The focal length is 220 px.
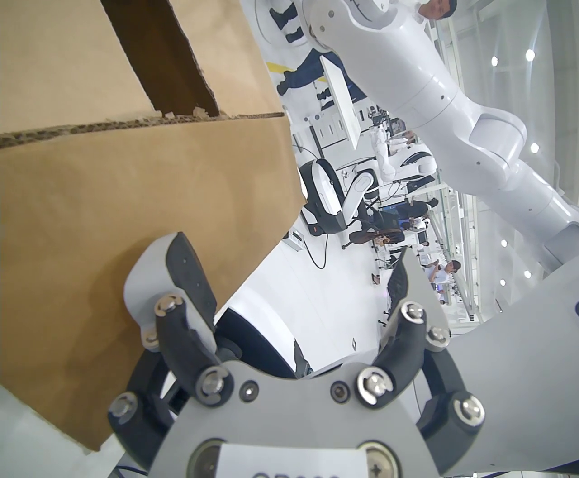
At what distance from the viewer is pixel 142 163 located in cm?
10.2

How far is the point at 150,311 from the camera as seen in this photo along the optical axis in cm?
8.1

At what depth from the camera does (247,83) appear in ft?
0.670

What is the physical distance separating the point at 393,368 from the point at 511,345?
41.4 cm

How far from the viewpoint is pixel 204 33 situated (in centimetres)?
16.2

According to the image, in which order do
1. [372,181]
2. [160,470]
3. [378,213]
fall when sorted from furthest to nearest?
[378,213], [372,181], [160,470]

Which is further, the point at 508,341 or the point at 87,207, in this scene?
the point at 508,341

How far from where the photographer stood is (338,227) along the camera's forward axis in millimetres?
2062

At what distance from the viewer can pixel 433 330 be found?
0.076 meters

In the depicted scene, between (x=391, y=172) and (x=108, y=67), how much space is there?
1.940m

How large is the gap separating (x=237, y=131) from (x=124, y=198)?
107 mm

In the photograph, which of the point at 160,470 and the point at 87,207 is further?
the point at 87,207

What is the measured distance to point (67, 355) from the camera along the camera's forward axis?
78 mm

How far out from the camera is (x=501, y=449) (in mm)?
251

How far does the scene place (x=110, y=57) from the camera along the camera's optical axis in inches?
3.55

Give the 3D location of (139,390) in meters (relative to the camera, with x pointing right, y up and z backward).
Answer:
(-0.050, -0.049, -0.067)

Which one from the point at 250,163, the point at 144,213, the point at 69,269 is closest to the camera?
the point at 69,269

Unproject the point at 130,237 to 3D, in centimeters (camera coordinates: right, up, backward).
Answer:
(-7.7, 0.1, -10.0)

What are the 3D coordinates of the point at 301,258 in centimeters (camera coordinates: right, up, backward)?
(7.6, -17.4, -202.4)

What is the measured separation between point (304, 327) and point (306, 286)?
1.188ft

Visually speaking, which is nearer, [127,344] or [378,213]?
[127,344]

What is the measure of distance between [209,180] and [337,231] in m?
2.019

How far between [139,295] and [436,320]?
0.114 metres
